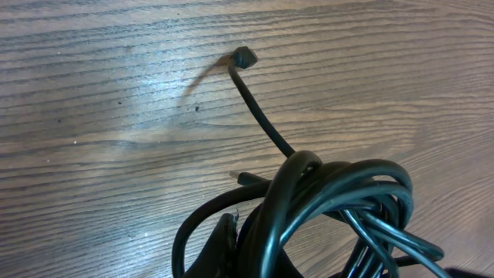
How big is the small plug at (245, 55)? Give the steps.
True span ≈ 2.0 cm
Edges: (235, 63), (253, 51)
Span in pixels = √((253 − 235)² + (63 − 51)²) = 22 px
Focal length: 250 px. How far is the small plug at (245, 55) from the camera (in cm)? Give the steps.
Depth = focal length × true span ÷ span in pixels = 250 × 2.0 ÷ 22 = 22.7 cm
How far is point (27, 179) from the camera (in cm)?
16.1
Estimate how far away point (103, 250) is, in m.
0.186
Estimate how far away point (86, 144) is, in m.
0.174
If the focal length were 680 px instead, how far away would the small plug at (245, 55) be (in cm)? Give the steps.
Depth = focal length × true span ÷ span in pixels = 680 × 2.0 ÷ 22 = 61.8 cm
